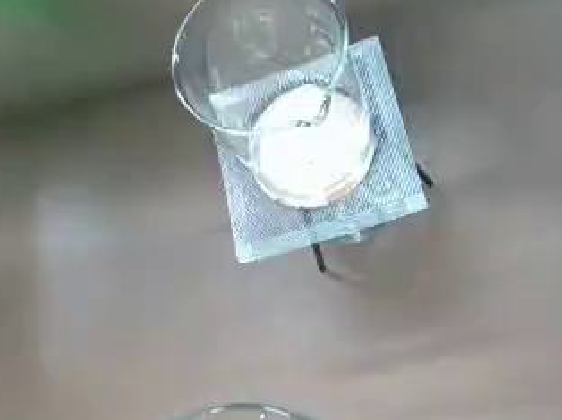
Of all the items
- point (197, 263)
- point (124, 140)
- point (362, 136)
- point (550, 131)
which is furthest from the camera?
point (124, 140)

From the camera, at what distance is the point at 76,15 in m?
0.719

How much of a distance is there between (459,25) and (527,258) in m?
0.209

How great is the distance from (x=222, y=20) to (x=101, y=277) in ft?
1.073

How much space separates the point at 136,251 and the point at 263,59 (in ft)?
1.007

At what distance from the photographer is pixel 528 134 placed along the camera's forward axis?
554 mm

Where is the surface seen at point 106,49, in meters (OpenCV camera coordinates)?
(-0.170, -0.156, 0.696)

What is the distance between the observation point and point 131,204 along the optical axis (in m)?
0.637

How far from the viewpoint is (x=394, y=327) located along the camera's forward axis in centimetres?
53.8

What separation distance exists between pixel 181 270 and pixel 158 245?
34 mm

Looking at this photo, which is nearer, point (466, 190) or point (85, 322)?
point (466, 190)

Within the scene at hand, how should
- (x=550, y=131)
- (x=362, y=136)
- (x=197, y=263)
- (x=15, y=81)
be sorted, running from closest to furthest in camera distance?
(x=362, y=136)
(x=550, y=131)
(x=197, y=263)
(x=15, y=81)

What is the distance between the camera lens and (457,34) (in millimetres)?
596

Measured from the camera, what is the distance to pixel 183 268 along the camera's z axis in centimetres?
60.4

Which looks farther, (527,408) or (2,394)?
(2,394)

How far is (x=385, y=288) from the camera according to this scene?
21.64 inches

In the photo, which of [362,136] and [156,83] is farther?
[156,83]

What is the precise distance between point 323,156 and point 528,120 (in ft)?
0.662

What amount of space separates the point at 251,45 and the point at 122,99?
33.6cm

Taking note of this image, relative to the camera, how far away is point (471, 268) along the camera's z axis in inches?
21.06

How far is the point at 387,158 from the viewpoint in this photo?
444 mm

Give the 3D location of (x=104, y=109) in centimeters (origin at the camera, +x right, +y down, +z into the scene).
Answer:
(-16.8, -9.5, 67.6)

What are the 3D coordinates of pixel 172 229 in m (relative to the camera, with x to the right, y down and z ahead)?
(-0.096, 0.018, 0.617)
